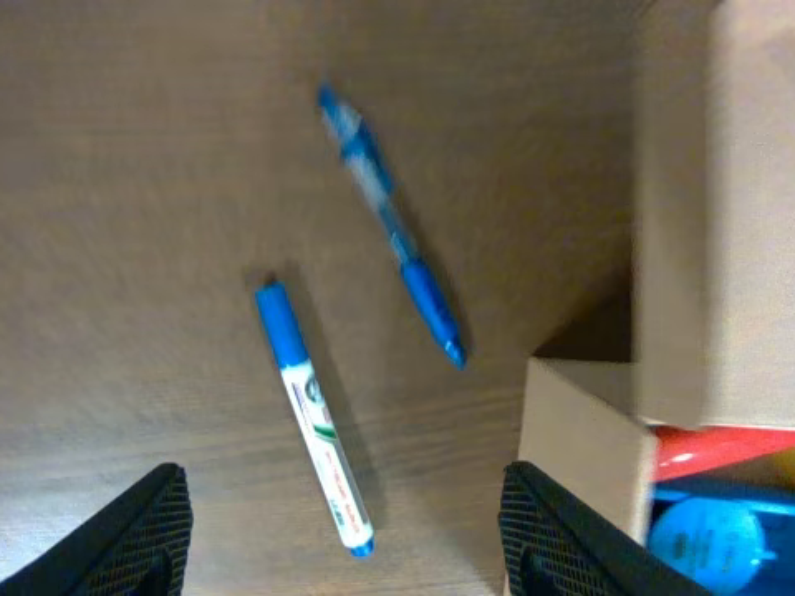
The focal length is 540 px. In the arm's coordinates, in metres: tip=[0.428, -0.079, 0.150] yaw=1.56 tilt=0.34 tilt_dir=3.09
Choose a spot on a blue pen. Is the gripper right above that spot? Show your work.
Blue pen: at (348, 131)
Going straight down, the gripper lands at: (345, 330)
Gap right in the image ≈ 0.001 m
Gap up in the image ≈ 0.092 m
Image right, in the arm's axes = (cos(yaw), sin(yaw)) = (cos(1.56), sin(1.56)) = (0.011, 1.000)
Image up, in the arm's axes = (-sin(yaw), cos(yaw)) = (-1.000, 0.011)
Move = gap right · image right + gap up · image up = 0.001 · (0.011, 1.000) + 0.092 · (-1.000, 0.011) = (-0.092, 0.002) m
Goal = tip + move = (0.428, -0.079) + (-0.092, 0.002) = (0.336, -0.077) m
Distance to move = √((-0.092)² + 0.002²) = 0.092 m
Lined up (within 0.02 m)? 0.092 ≥ 0.02, so no
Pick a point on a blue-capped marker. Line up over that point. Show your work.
Blue-capped marker: at (272, 298)
Going straight down, the gripper lands at: (345, 330)
Gap right in the image ≈ -0.033 m
Gap up in the image ≈ 0.017 m
Image right, in the arm's axes = (cos(yaw), sin(yaw)) = (cos(1.56), sin(1.56)) = (0.011, 1.000)
Image up, in the arm's axes = (-sin(yaw), cos(yaw)) = (-1.000, 0.011)
Move = gap right · image right + gap up · image up = -0.033 · (0.011, 1.000) + 0.017 · (-1.000, 0.011) = (-0.017, -0.033) m
Goal = tip + move = (0.428, -0.079) + (-0.017, -0.033) = (0.411, -0.112) m
Distance to move = √((-0.017)² + (-0.033)²) = 0.037 m
Lined up to begin with (within 0.02 m)? 0.037 ≥ 0.02, so no
